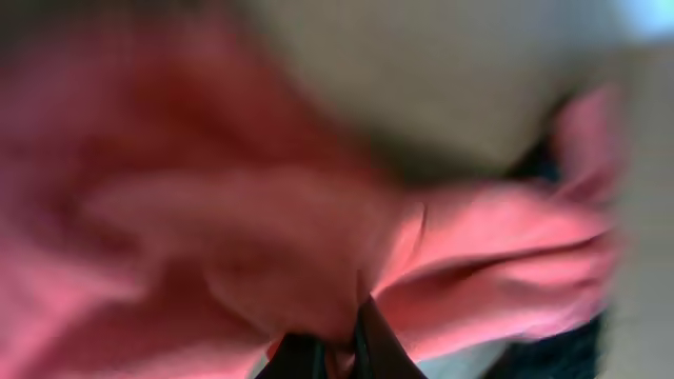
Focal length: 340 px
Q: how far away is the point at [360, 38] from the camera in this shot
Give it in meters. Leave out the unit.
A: 0.188
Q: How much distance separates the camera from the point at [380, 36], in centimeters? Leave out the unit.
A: 19.8
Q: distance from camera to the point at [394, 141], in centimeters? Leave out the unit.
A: 21.8
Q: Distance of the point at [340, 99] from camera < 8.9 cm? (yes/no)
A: no
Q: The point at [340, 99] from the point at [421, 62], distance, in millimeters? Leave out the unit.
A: 74
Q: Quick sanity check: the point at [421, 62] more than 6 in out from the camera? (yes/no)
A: yes
